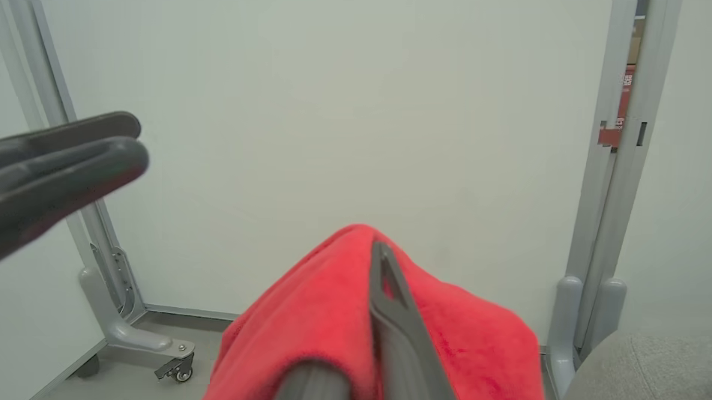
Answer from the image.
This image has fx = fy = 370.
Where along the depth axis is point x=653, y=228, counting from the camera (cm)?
That's 56.8 centimetres.
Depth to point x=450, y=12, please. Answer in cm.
It's roughly 53.7 centimetres from the lens.
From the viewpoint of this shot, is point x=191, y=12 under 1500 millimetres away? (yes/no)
yes
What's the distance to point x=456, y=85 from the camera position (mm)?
Approximately 568 millimetres.
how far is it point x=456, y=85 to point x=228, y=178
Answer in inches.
17.6 inches or so.
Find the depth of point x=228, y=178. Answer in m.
0.716 metres from the camera.
